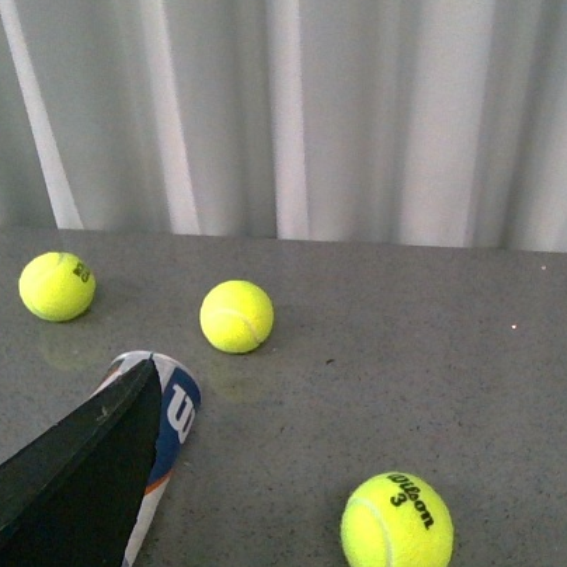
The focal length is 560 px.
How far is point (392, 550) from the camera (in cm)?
31.0
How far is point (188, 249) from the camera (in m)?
0.697
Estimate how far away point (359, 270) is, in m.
0.663
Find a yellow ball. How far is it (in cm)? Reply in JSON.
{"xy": [396, 521], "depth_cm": 32.1}
